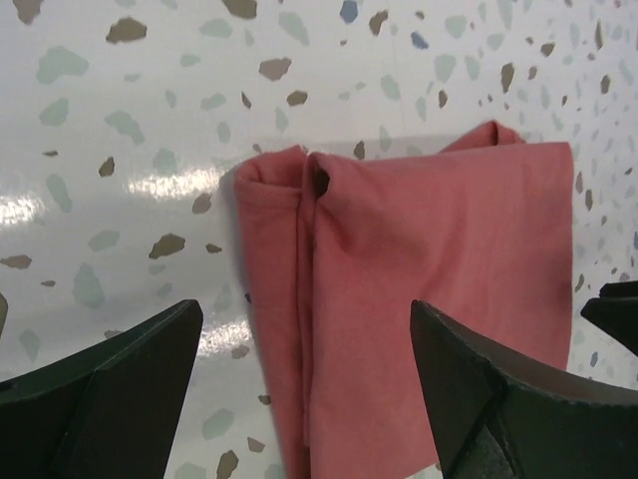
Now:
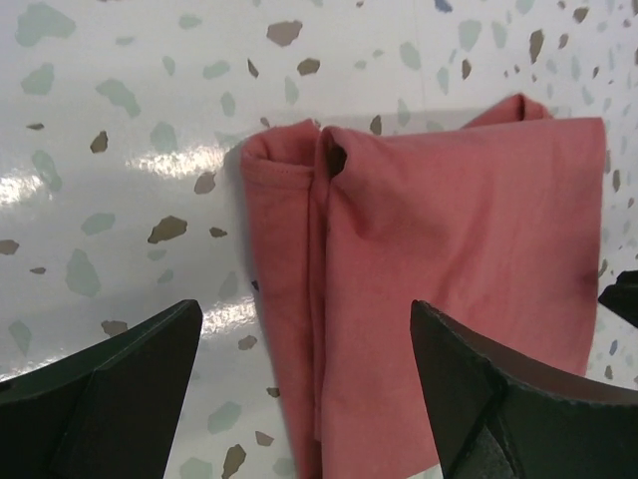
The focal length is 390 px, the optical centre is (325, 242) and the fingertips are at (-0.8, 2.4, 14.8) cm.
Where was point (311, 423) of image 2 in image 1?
[300, 429]
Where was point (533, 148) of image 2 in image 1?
[505, 170]
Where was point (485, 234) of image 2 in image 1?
[462, 249]
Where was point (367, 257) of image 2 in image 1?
[351, 271]
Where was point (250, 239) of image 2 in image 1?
[243, 256]
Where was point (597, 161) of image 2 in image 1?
[565, 182]
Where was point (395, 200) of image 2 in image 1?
[376, 218]
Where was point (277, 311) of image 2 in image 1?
[268, 322]
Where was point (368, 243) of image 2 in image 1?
[352, 258]
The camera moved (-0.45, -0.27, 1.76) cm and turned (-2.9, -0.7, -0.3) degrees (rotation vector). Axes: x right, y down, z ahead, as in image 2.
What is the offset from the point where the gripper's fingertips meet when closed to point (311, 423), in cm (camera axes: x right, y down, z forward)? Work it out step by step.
Same point in image 1: (300, 429)
Lens distortion: small
Corrected for the turn = (300, 429) rotated by (2.9, 0.7, 0.3) degrees = (304, 405)
Parallax in y = 405 - 423 = -18 px
Pixels from centre = 405 - 242 = 163 px
Depth = (focal length * move down - pixels from centre * move ahead) / parallax = (390 * (-0.27) - 163 * 1.76) / (-18) = (-105.3 - 286.88) / (-18) = -392.18 / (-18) = 21.8 cm
Right of the camera = (x - centre x) * depth / focal length = (311 - 325) * 21.8 / 390 = -0.8 cm
Down from the camera = (y - centre y) * depth / focal length = (423 - 242) * 21.8 / 390 = 10.1 cm
Offset = (right, down, depth) - fingertips = (-0.8, 10.1, 21.8) - (-0.8, 2.4, 14.8) = (0.0, 7.7, 7.0) cm
Between the fingers? no
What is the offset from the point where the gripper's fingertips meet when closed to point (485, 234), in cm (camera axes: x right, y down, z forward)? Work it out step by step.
Same point in image 1: (462, 249)
Lens distortion: small
Corrected for the turn = (462, 249) rotated by (2.9, 0.7, 0.3) degrees = (467, 230)
Parallax in x = 467 - 485 = -18 px
Pixels from centre = 467 - 325 = 142 px
Depth = (focal length * move right - pixels from centre * move ahead) / parallax = (390 * (-0.45) - 142 * 1.76) / (-18) = (-175.5 - 249.92) / (-18) = -425.42 / (-18) = 23.6 cm
Right of the camera = (x - centre x) * depth / focal length = (485 - 325) * 23.6 / 390 = 9.7 cm
Down from the camera = (y - centre y) * depth / focal length = (234 - 242) * 23.6 / 390 = -0.5 cm
Offset = (right, down, depth) - fingertips = (9.7, -0.5, 23.6) - (-0.8, 2.4, 14.8) = (10.5, -2.9, 8.8) cm
Between the fingers? no
